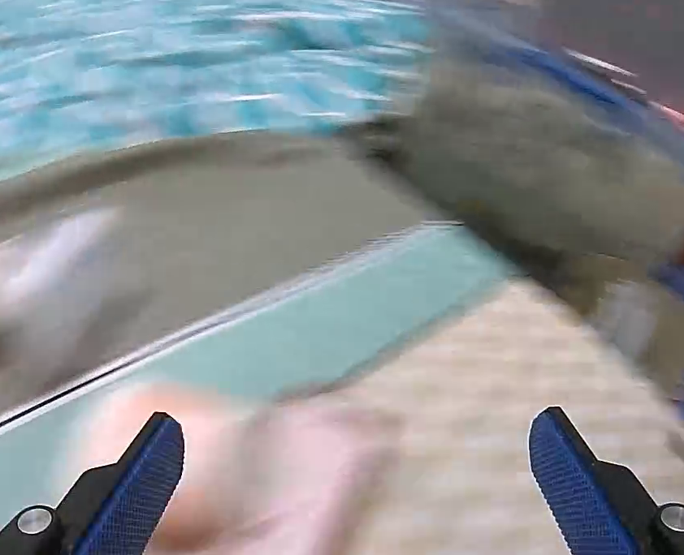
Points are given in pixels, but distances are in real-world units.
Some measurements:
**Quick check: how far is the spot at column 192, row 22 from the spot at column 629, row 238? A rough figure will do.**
0.80 m.

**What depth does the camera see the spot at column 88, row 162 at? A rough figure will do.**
0.41 m.

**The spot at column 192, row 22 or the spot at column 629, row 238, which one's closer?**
The spot at column 629, row 238.

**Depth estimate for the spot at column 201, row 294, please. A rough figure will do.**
0.34 m.

